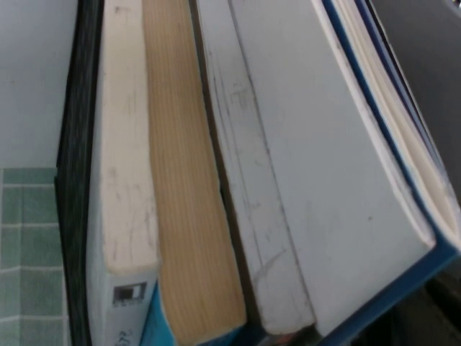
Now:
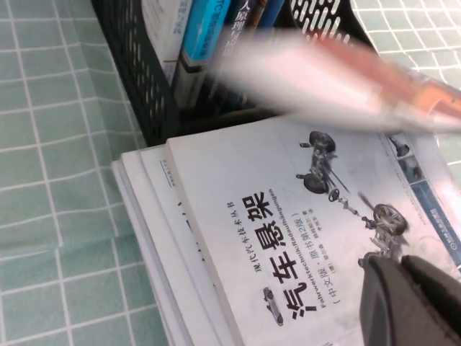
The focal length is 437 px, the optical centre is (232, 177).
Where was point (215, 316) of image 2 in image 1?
out of view
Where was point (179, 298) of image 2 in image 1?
out of view
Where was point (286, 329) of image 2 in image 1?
out of view
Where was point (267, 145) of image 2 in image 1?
out of view
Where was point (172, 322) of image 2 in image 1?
out of view
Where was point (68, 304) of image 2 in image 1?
out of view
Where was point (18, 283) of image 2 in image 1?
out of view
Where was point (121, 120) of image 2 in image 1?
out of view
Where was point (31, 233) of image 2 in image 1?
out of view
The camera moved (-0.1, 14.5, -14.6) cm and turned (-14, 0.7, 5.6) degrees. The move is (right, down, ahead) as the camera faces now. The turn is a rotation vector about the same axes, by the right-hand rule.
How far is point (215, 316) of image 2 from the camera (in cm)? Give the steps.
Match in image 1: out of view, so can't triangulate
Depth by eye ≈ 32.1 cm
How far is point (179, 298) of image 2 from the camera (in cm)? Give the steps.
Match in image 1: out of view, so can't triangulate
Depth by eye ≈ 32.5 cm
